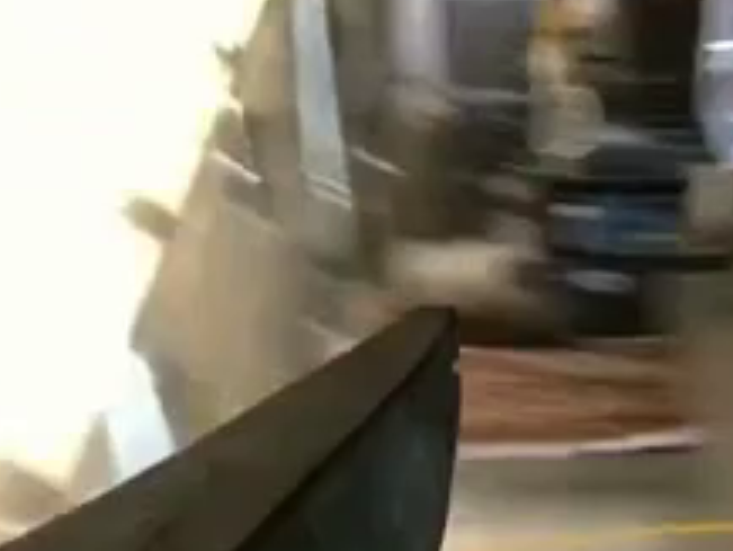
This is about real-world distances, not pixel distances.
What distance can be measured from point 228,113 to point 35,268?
88.8 cm

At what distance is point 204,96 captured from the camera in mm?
4376

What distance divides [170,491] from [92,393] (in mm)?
4131

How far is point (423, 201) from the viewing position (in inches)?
171.00

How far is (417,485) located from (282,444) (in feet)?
0.061

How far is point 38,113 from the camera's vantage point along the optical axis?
158.94 inches

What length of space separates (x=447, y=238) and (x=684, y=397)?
1.138 meters

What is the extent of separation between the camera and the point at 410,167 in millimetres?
4318

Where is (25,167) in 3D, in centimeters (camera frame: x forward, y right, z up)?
(398.3, -109.9, 37.4)

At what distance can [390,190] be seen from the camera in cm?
434.1

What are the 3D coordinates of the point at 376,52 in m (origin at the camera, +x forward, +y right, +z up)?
(4.166, 0.044, 0.839)

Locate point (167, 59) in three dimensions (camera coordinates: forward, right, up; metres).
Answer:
(4.341, -0.725, 0.822)

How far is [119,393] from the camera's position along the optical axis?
13.646 feet

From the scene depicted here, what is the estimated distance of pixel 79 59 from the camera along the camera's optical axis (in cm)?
413.3

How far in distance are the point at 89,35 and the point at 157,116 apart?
1.237 feet

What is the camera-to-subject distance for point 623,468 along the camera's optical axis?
171.49 inches

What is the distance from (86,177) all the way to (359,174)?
95.3 centimetres

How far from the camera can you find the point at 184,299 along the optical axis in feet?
14.454
